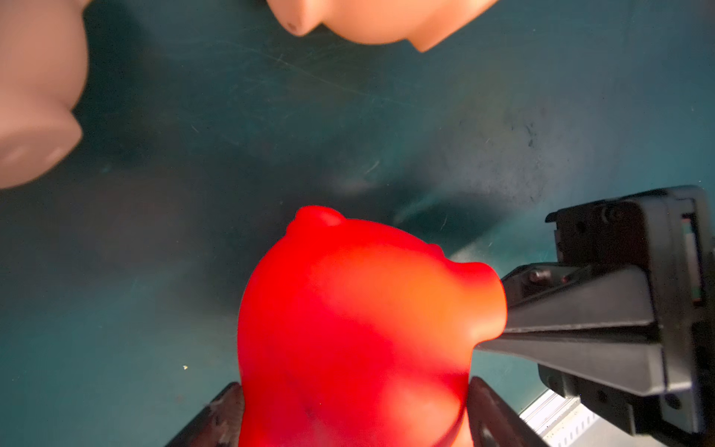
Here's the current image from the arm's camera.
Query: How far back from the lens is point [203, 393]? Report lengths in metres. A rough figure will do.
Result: Depth: 0.16 metres.
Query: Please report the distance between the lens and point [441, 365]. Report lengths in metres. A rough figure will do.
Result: 0.08 metres from the camera.
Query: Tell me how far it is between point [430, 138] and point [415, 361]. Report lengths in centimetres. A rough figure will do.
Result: roughly 13 centimetres
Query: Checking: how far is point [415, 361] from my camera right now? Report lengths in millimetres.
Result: Estimated at 83 millimetres.
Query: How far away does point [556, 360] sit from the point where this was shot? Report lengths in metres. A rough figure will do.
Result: About 0.11 metres.
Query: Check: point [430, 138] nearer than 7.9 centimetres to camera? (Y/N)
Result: N.
